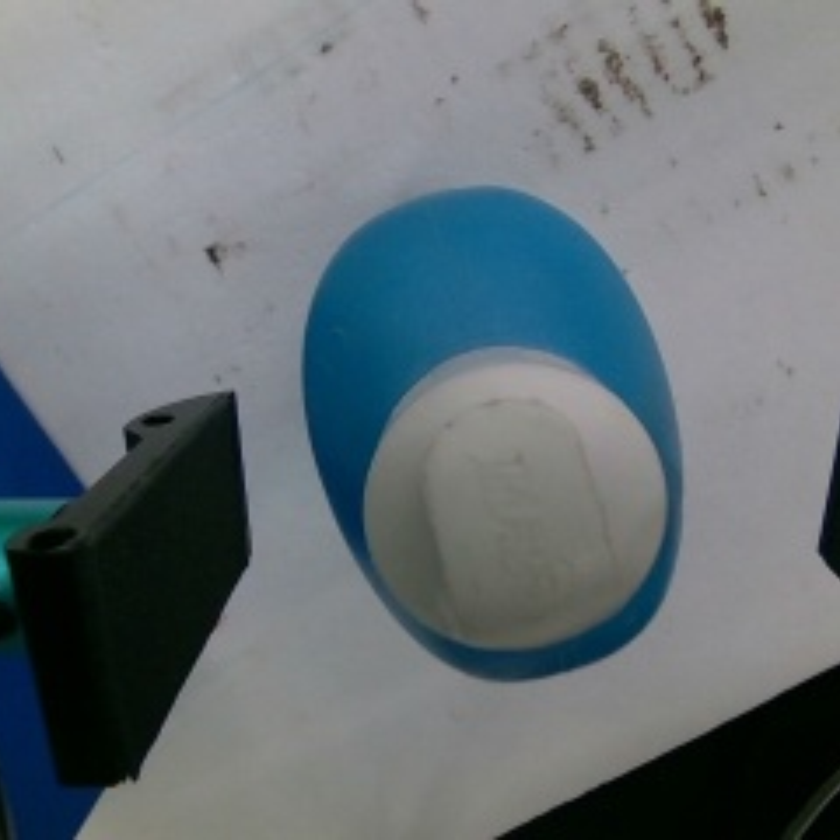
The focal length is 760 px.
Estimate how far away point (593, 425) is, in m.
0.08
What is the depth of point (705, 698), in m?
0.31
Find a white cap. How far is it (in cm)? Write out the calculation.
Pixel: (516, 502)
Edge pixels: (382, 437), (645, 569)
Size in pixels = sqrt((645 - 382)^2 + (569 - 437)^2) = 294 px
True size ≈ 3.3 cm
Depth = focal length * true size / size in pixels = 760 * 3.3 / 294 = 8.5 cm
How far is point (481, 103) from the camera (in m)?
0.25
